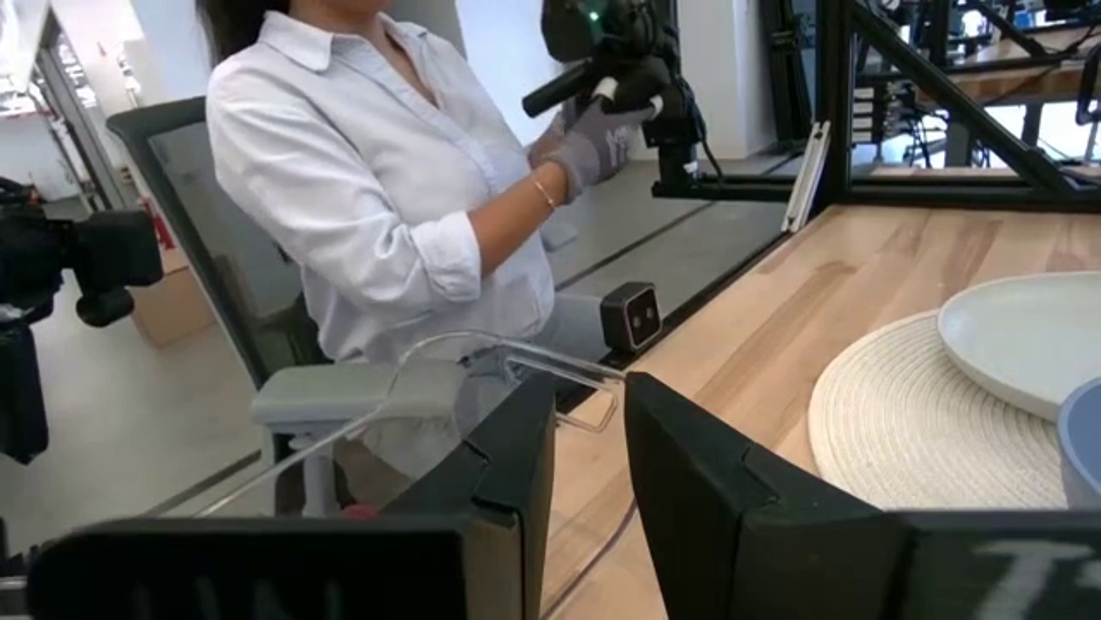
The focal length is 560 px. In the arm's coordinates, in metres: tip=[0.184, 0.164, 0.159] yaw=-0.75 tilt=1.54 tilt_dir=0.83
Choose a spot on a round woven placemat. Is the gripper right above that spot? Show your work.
Round woven placemat: at (922, 445)
Spot straight below the gripper: below the picture
Gap right in the picture ≈ 0.177 m
Gap up in the picture ≈ 0.177 m
Picture right, in the arm's axes = (cos(yaw), sin(yaw)) = (cos(-0.75), sin(-0.75)) = (0.732, -0.682)
Picture up, in the arm's axes = (-sin(yaw), cos(yaw)) = (0.682, 0.732)
Move = gap right × picture right + gap up × picture up = 0.177 × (0.732, -0.682) + 0.177 × (0.682, 0.732) = (0.250, 0.009) m
Goal = tip + move = (0.184, 0.164) + (0.250, 0.009) = (0.434, 0.173) m
Length of the move = √(0.250² + 0.009²) = 0.250 m
Lined up (within 0.02 m)? 0.250 ≥ 0.02, so no
